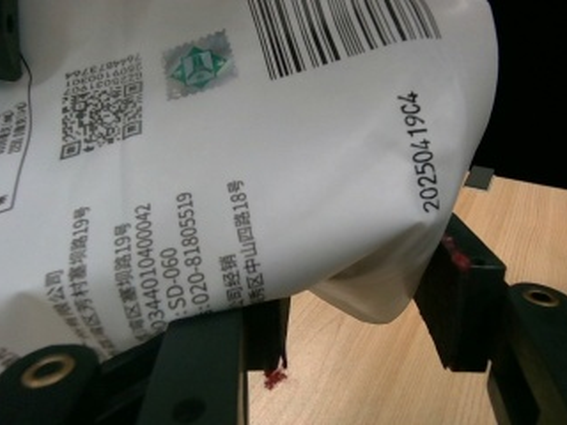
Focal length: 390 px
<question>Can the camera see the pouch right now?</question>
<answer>yes</answer>
